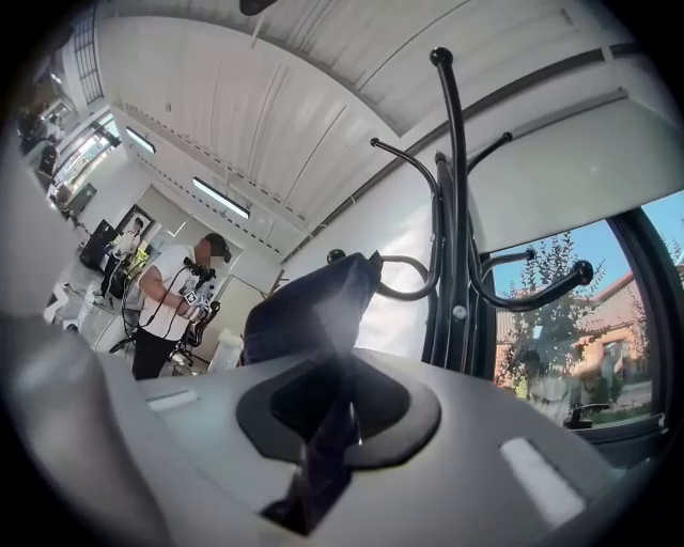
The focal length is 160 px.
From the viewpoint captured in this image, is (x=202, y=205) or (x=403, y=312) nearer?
(x=403, y=312)

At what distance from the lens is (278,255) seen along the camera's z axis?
3.673 meters

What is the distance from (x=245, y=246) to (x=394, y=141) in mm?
3516

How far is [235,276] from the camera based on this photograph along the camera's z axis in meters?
3.029

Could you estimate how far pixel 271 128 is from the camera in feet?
4.062

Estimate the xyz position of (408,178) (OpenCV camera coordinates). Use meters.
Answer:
(0.438, -0.623, 0.955)

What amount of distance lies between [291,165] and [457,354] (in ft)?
6.817

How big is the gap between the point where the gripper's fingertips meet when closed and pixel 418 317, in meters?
0.392

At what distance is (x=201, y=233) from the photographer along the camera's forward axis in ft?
9.703

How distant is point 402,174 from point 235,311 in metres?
3.446

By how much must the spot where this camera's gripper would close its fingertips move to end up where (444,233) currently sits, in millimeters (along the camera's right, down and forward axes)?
(131, -100, 72)

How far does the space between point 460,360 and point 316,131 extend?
5.813 feet

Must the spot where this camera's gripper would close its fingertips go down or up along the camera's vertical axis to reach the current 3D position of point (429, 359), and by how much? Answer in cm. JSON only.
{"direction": "down", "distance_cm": 2.7}

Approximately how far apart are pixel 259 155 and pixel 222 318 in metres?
2.850

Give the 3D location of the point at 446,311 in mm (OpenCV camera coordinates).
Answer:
(93, 36, 129)

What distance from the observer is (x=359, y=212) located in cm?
134.9

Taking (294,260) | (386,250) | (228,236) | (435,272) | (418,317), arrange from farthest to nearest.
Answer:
(228,236) → (294,260) → (386,250) → (418,317) → (435,272)

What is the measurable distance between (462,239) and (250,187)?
265.3 cm

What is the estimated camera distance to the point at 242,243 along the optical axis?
3.294 metres

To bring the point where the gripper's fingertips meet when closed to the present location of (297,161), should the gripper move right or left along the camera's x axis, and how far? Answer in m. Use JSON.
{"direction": "left", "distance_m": 0.495}

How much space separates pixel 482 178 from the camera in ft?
2.094

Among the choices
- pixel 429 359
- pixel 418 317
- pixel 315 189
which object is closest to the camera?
pixel 429 359

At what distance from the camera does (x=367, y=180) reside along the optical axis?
1.323 metres

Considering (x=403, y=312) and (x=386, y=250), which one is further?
(x=386, y=250)

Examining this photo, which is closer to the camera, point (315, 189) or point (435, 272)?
point (435, 272)

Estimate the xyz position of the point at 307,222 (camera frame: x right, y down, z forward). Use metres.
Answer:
(-0.548, -0.738, 2.351)

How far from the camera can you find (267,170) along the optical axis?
5.684 ft
